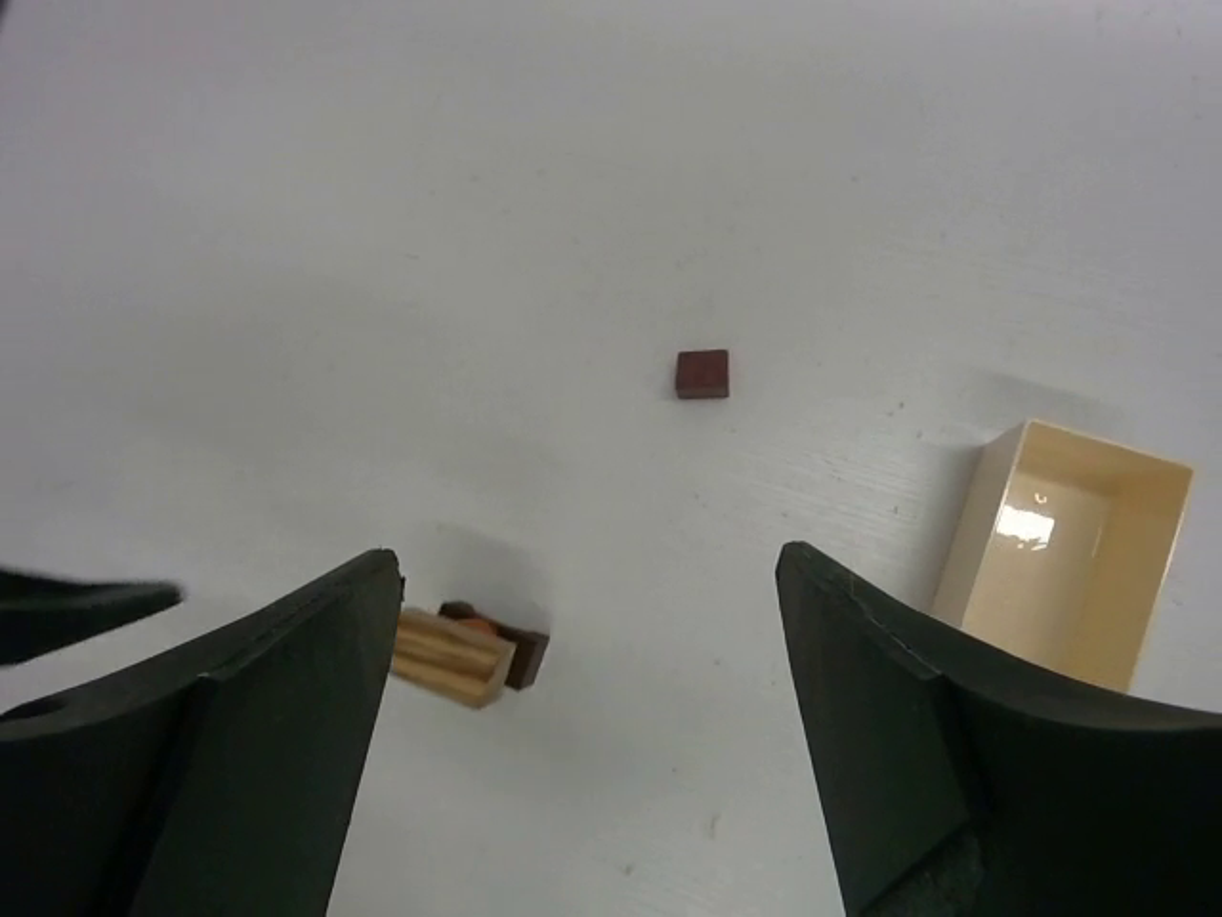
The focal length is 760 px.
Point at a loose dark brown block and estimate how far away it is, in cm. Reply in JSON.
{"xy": [701, 373], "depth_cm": 42.6}
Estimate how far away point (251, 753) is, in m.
0.088
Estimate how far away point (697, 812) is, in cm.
40.8
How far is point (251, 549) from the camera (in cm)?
47.5
